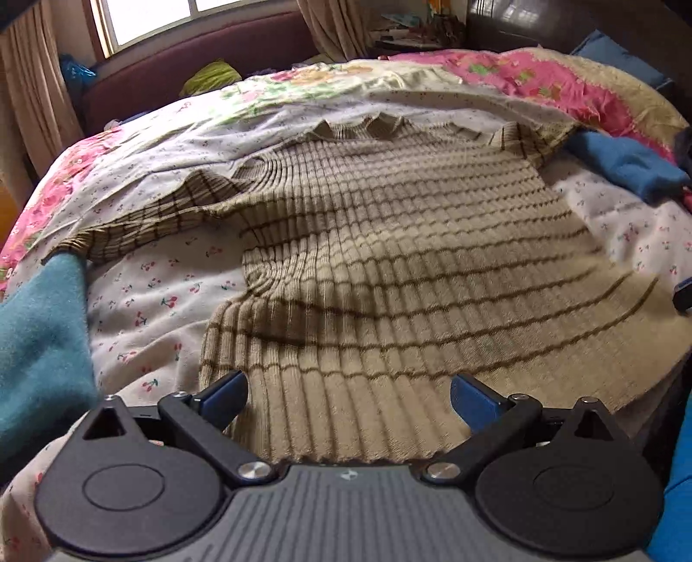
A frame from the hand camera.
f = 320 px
Is pixel 292,268 less than 6 in out from the lens?

no

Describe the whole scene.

A beige sweater with brown stripes is spread out on a bed covered with flowered bedding. Blue fabric and pink floral covers lie around it, and there are curtains and a window behind. A black gripper with two blue-padded fingers reaches in from the bottom of the view.

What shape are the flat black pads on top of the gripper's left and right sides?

They are rounded, almost like discs.

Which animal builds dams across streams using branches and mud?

The beaver

Do you think pixel 302,228 or the beige striped sweater at 388,258 is closer to the camera?

the beige striped sweater at 388,258

What distance is pixel 121,343 from the camera at (inches)?

about 8.3 in

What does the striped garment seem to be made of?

Ribbed knit yarn

